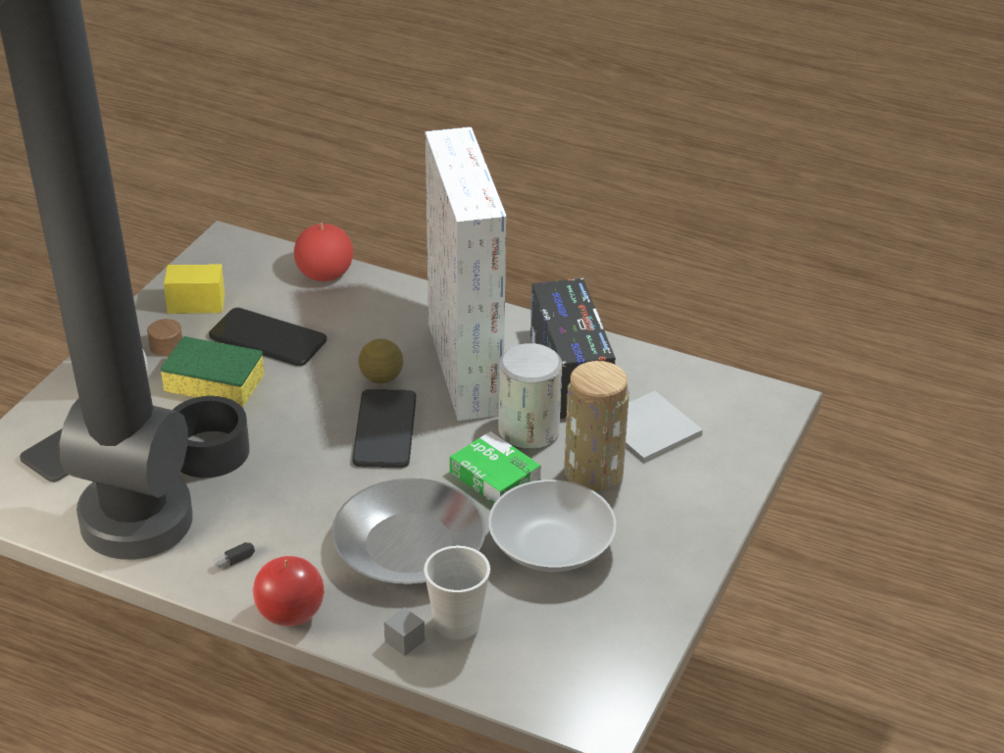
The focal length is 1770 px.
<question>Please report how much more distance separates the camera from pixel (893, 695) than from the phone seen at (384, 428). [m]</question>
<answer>Close to 0.49 metres.</answer>
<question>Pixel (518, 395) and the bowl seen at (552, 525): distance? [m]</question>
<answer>0.16 metres or so.</answer>
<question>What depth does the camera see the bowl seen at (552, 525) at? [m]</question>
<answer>Approximately 2.03 metres.</answer>
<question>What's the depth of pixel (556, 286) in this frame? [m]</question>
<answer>Roughly 2.25 metres.</answer>
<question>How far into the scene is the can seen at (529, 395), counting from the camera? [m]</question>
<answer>2.08 metres, roughly.</answer>
